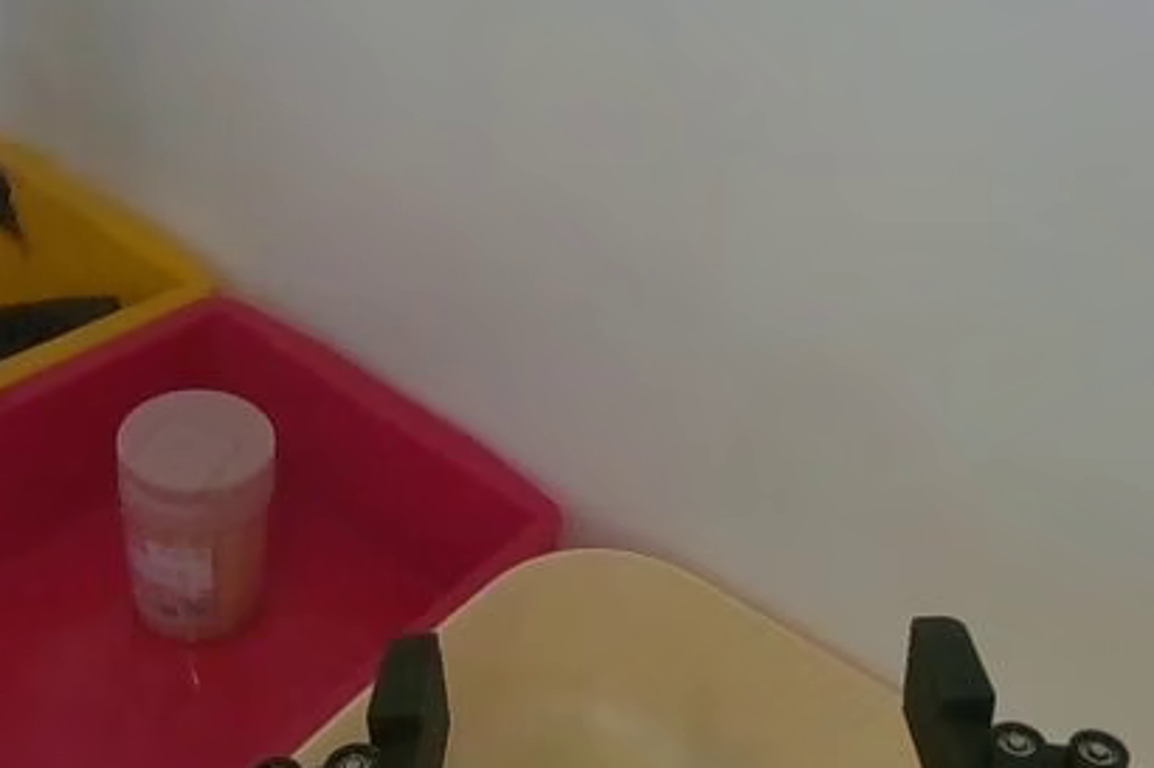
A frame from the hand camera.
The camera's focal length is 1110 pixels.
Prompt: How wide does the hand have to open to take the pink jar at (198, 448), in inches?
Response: 1.7

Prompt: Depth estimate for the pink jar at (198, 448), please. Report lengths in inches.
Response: 14.2

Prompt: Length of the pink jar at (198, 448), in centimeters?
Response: 8.9

